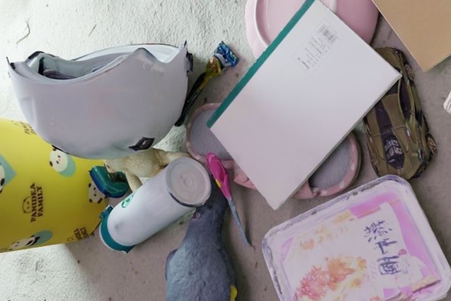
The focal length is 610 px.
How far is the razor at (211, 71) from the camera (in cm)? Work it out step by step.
Opposite edges: (231, 49), (179, 126)
True size across the line of sight: about 13.1 cm
Size in the image = sqrt((231 - 179)^2 + (126 - 49)^2) = 93 px
Depth = focal length * true size / size in the image = 610 * 13.1 / 93 = 85.9 cm
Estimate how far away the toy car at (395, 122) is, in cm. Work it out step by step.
Opposite edges: (376, 48), (418, 177)
True size across the line of sight: about 15.0 cm
Size in the image = sqrt((418 - 376)^2 + (177 - 48)^2) = 136 px
Depth = focal length * true size / size in the image = 610 * 15.0 / 136 = 67.3 cm
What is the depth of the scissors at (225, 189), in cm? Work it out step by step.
Opposite edges: (206, 154), (249, 244)
True size across the line of sight: about 12.7 cm
Size in the image = sqrt((249 - 206)^2 + (244 - 154)^2) = 100 px
Depth = focal length * true size / size in the image = 610 * 12.7 / 100 = 77.5 cm
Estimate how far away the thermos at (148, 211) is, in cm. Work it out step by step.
Opposite edges: (100, 238), (207, 170)
True size across the line of sight: about 17.4 cm
Size in the image = sqrt((207 - 100)^2 + (238 - 170)^2) = 127 px
Depth = focal length * true size / size in the image = 610 * 17.4 / 127 = 83.6 cm
